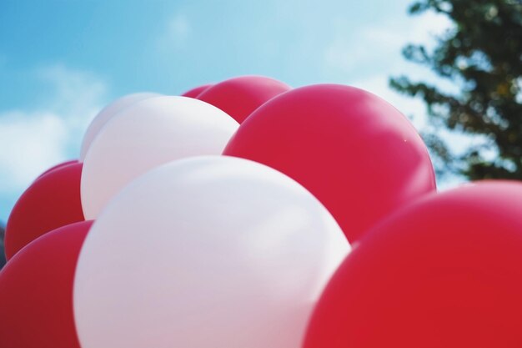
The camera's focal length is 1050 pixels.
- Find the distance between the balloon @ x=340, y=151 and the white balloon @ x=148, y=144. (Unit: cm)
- 30 cm
